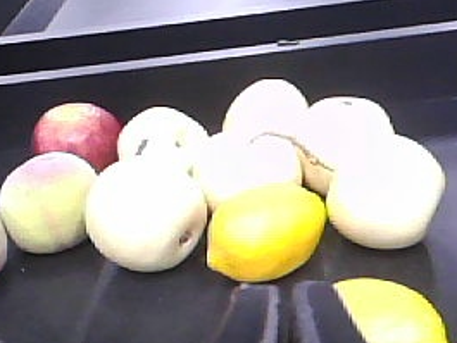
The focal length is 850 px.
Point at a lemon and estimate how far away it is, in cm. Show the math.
Location: (266, 230)
Opposite edges: (207, 232), (321, 232)
Span in the image = 321 - 207 = 114 px
True span ≈ 7.9 cm
Distance from the camera = focal length × true span / span in the image = 850 × 7.9 / 114 = 58.9 cm
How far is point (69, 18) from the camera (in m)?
1.222
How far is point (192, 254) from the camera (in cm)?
64.6
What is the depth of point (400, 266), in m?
0.595
